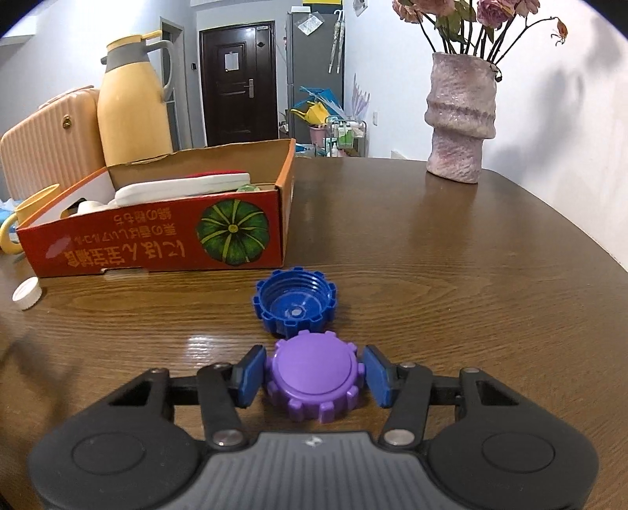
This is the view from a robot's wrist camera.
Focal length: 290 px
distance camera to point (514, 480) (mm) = 36
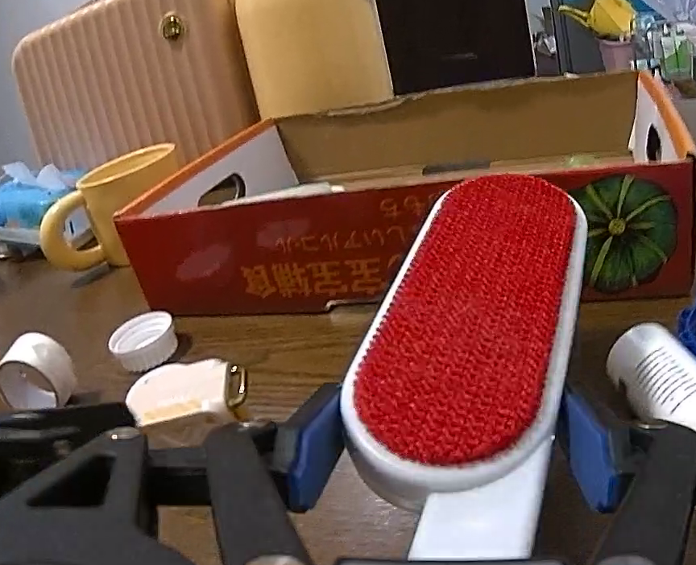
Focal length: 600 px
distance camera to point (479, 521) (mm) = 100
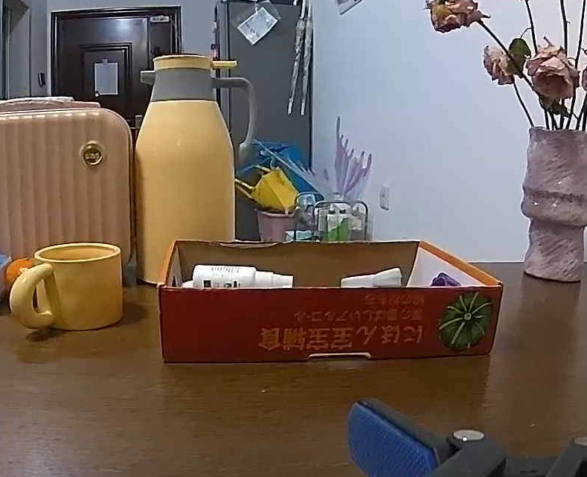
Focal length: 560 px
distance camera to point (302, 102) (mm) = 3284
